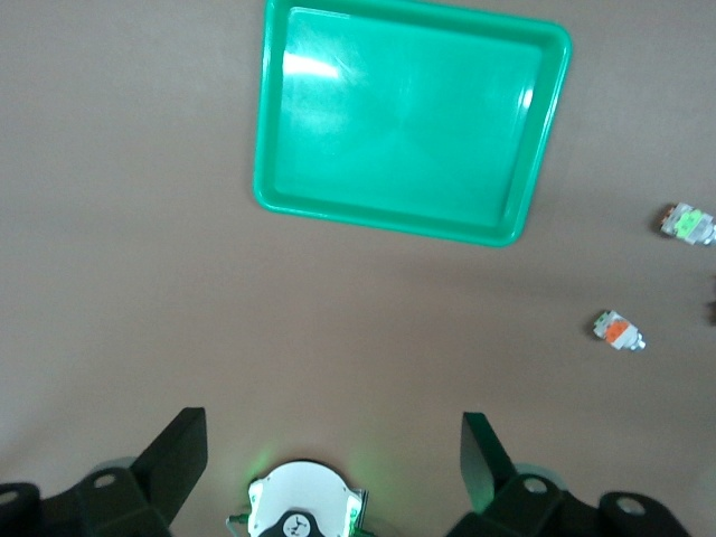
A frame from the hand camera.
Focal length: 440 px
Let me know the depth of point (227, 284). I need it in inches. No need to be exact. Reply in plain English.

Point (227, 284) is at a depth of 24 inches.

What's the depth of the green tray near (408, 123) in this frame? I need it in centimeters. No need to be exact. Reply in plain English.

From where the picture was taken, the green tray near (408, 123) is about 52 centimeters away.

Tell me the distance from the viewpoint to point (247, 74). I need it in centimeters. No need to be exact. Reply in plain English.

In this image, the depth of point (247, 74) is roughly 51 centimeters.

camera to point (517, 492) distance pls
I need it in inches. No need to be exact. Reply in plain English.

Point (517, 492) appears at a camera distance of 4 inches.

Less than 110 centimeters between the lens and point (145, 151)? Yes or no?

yes

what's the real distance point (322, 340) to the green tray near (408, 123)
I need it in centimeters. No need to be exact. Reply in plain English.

Between point (322, 340) and the green tray near (408, 123), the distance is 32 centimeters.

